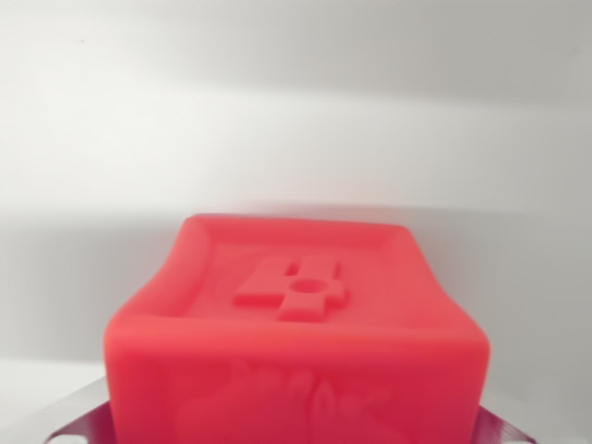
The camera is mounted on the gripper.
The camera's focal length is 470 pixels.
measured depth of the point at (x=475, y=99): 4.2 in
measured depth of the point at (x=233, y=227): 4.1 in
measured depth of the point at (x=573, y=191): 4.4 in
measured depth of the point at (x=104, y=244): 4.6 in
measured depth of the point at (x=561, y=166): 4.3 in
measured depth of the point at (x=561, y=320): 4.8 in
